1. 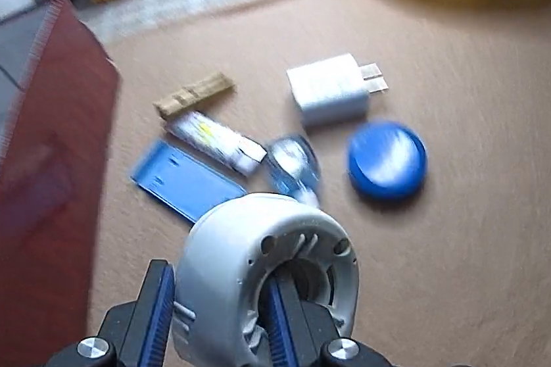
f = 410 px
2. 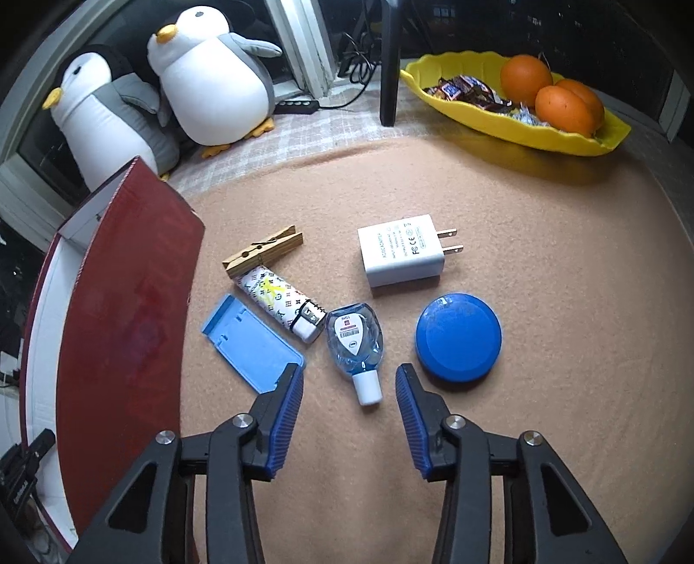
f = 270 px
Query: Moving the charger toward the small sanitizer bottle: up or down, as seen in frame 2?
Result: down
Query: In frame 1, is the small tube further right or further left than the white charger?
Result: left
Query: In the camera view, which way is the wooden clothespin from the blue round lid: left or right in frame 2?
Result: left
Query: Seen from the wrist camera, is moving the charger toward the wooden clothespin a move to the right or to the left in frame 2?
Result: left
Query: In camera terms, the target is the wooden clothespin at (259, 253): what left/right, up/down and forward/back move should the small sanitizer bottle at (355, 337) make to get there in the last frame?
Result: 0.065 m left / 0.052 m up / 0.032 m forward
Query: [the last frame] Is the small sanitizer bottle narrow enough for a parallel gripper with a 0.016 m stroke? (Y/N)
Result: N
